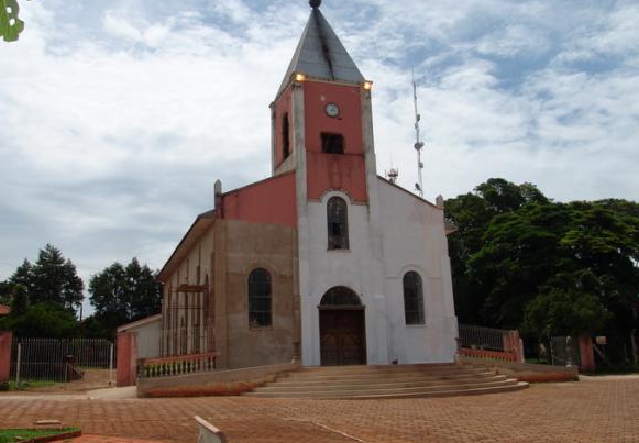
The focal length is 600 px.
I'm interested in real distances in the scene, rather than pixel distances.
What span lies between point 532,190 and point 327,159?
27464mm

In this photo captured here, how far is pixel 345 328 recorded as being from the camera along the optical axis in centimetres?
2268

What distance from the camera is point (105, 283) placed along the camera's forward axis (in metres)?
70.7

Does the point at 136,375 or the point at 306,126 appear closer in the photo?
the point at 136,375

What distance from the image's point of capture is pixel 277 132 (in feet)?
87.3

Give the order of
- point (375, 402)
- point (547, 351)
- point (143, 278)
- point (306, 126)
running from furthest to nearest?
point (143, 278), point (547, 351), point (306, 126), point (375, 402)

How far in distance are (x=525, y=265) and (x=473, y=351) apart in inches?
595

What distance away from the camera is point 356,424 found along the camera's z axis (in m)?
10.5

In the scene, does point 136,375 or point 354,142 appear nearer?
point 136,375

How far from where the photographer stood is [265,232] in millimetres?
22117

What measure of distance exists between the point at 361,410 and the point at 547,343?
2090 cm

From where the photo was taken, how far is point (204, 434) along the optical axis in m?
5.57

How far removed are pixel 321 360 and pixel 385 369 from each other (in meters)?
3.10

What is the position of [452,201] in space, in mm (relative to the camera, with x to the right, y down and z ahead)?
(10496, -1573, 47865)

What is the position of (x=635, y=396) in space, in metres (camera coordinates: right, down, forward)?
(8.25, 4.56, 16.06)

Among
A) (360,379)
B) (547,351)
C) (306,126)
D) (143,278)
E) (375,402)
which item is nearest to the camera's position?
(375,402)

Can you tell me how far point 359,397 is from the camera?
17167mm

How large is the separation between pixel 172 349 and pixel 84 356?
6250 mm

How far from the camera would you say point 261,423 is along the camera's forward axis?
10.4 meters

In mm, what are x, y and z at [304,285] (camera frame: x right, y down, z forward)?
(-569, 2341, 22250)

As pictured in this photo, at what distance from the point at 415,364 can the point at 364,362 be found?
1955 millimetres

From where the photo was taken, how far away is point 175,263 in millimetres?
31308

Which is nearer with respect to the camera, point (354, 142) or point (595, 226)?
point (354, 142)
